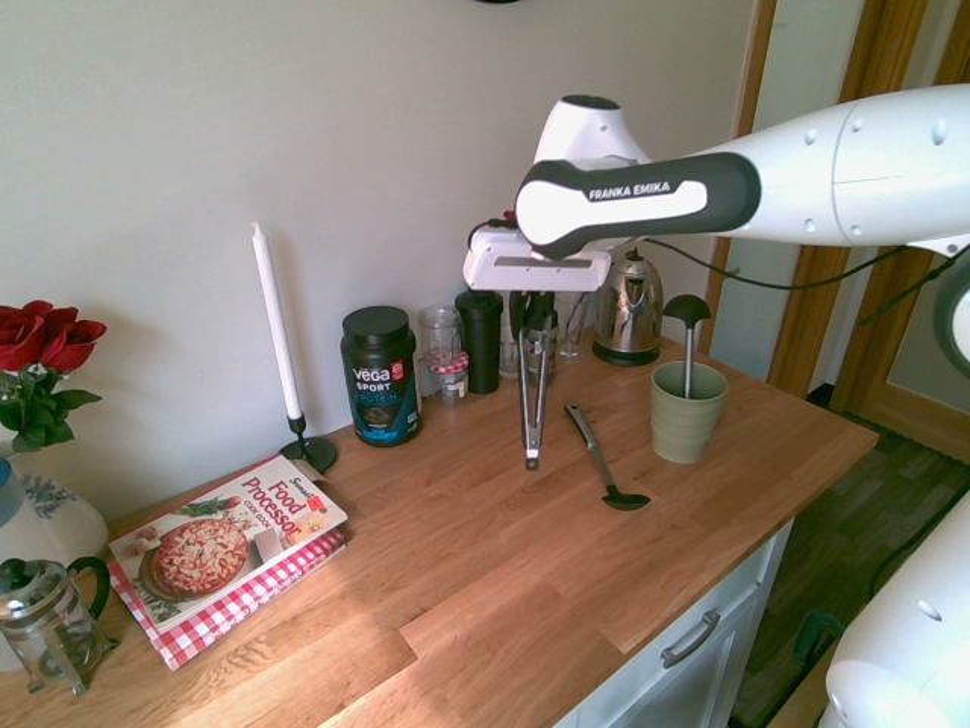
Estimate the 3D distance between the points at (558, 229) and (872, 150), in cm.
26.6
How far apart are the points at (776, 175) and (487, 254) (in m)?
0.375
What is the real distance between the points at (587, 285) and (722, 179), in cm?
37.4
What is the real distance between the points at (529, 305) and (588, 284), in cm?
8.7
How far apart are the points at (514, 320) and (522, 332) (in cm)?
2.8
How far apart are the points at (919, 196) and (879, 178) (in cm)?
2.7
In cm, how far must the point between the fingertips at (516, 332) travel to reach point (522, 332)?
1.6
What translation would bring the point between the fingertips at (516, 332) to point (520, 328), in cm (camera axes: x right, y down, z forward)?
0.6, -0.6, -2.1
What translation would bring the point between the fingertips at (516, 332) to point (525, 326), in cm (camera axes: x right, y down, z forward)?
1.2, -0.8, -2.1
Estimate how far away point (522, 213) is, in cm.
62.3
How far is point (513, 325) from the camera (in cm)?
88.5
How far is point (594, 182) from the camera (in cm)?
55.8
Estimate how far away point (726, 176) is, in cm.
47.6
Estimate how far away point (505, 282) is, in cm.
80.9
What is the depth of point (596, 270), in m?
0.833
